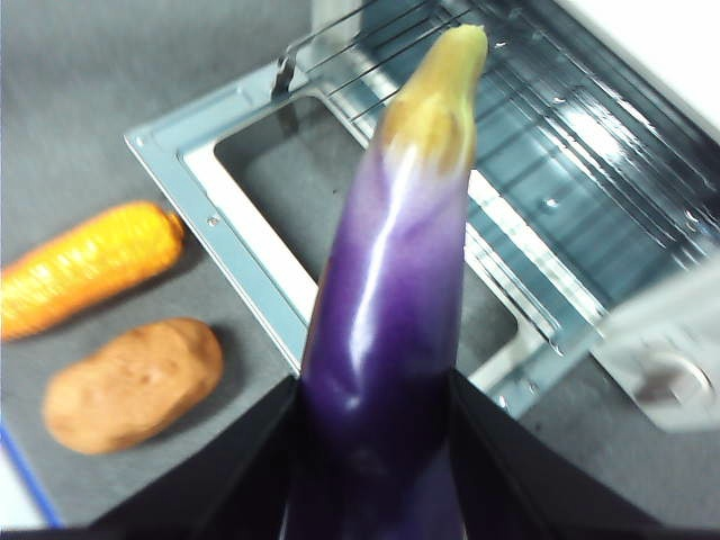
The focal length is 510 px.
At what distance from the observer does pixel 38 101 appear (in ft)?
1.238

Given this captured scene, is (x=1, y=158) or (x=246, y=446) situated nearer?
(x=246, y=446)

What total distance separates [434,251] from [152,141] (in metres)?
0.264

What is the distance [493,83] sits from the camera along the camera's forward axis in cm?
36.2

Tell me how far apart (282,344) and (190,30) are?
295 millimetres

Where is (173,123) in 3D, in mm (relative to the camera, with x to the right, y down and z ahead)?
(-126, -94, 328)

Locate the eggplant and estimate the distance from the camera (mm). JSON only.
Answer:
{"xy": [388, 326], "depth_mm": 110}

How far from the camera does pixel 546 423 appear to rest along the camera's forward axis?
13.14 inches

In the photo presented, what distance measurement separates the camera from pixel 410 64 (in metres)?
0.364

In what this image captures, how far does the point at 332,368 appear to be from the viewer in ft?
0.365

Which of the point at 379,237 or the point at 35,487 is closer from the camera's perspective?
the point at 379,237

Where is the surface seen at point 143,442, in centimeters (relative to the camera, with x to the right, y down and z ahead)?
(-13.3, 10.3, 30.1)

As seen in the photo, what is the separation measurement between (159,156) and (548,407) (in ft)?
0.972

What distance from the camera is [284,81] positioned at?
14.31 inches

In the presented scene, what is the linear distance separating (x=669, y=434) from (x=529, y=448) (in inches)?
12.66

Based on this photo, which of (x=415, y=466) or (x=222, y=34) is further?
(x=222, y=34)

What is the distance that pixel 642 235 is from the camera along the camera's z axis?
32.4cm

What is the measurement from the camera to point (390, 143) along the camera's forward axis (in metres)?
0.115
